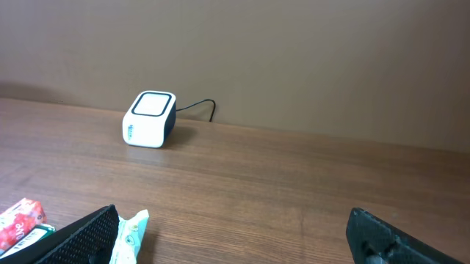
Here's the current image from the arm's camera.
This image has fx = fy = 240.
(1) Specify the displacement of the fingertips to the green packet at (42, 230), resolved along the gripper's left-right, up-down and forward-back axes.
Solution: Left 21.0 cm, down 13.7 cm, forward 11.8 cm
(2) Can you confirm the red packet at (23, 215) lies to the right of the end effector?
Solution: Nope
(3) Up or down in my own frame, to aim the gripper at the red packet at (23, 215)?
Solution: Down
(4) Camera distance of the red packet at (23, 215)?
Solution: Roughly 25.6 cm
